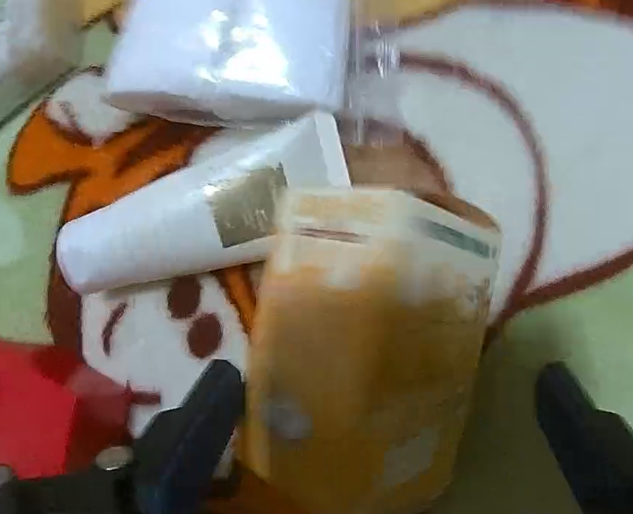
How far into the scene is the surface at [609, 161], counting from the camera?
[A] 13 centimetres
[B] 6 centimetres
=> [A] 13 centimetres
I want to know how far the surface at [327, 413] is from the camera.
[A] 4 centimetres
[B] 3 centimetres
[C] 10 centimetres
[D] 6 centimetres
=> [C] 10 centimetres
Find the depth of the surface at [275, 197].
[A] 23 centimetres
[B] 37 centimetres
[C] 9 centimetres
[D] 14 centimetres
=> [D] 14 centimetres
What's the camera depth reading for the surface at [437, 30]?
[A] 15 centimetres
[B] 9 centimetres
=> [A] 15 centimetres
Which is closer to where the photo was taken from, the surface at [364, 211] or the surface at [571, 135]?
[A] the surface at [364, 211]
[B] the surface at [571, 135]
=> [A] the surface at [364, 211]
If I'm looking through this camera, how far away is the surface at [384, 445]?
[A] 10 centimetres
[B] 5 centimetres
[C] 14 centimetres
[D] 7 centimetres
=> [A] 10 centimetres
